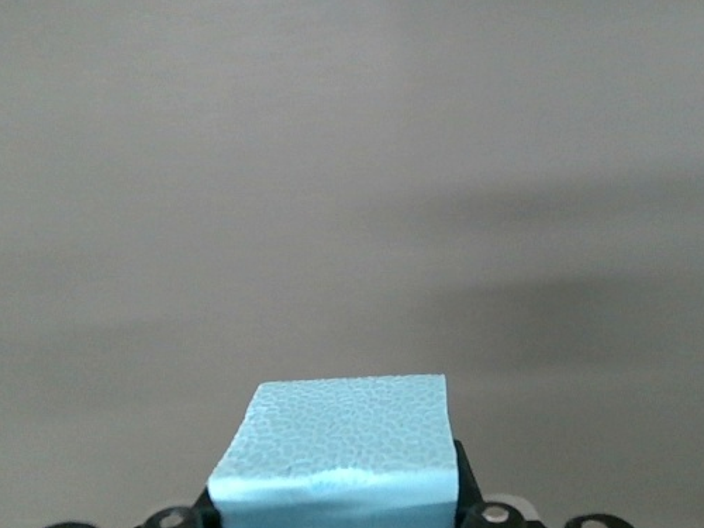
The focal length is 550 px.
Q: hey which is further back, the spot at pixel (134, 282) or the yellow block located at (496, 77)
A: I can't see the yellow block here.
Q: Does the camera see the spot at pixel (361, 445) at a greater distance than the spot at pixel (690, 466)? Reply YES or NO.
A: NO.
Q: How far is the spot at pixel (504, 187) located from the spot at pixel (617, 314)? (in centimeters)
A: Roughly 13.7 centimetres.
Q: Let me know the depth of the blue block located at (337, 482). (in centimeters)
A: Roughly 11.7 centimetres.
